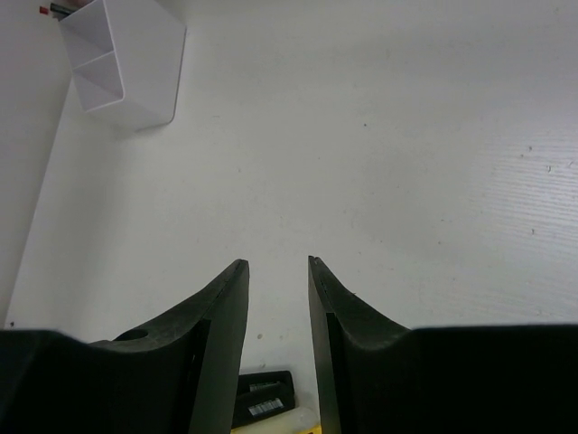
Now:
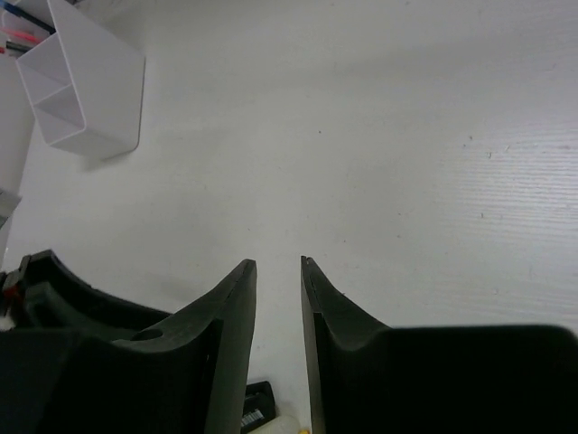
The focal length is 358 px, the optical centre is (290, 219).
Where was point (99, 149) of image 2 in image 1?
[135, 120]
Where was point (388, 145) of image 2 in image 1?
[438, 146]
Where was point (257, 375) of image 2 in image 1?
[278, 364]
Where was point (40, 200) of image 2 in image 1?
[72, 164]
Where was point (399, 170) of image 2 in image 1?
[447, 174]
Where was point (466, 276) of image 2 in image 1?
[507, 292]
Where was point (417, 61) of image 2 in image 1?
[479, 59]
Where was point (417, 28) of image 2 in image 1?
[483, 22]
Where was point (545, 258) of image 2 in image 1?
out of view
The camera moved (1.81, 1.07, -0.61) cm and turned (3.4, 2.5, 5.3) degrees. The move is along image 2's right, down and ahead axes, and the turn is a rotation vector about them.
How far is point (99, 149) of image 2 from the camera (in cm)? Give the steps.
Same point in image 1: (135, 120)
Lens distortion: small
Corrected for the turn = (135, 120) rotated by (-3.4, -2.5, -5.3) degrees = (111, 156)
Disparity in x = 111 - 99 = 12 px
Pixels from centre = 111 - 290 = -179 px
Depth = (focal length · move right - pixels from centre · move ahead) / disparity = (358 · 1.81 - (-179) · (-0.61)) / 12 = (647.98 - 109.19) / 12 = 538.79 / 12 = 44.9 cm
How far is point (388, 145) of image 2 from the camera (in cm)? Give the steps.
Same point in image 1: (438, 146)
Lens distortion: small
Corrected for the turn = (438, 146) rotated by (-3.4, -2.5, -5.3) degrees = (412, 157)
Disparity in x = 412 - 388 = 24 px
Pixels from centre = 412 - 290 = 122 px
Depth = (focal length · move right - pixels from centre · move ahead) / disparity = (358 · 1.81 - 122 · (-0.61)) / 24 = (647.98 - (-74.42)) / 24 = 722.4 / 24 = 30.1 cm
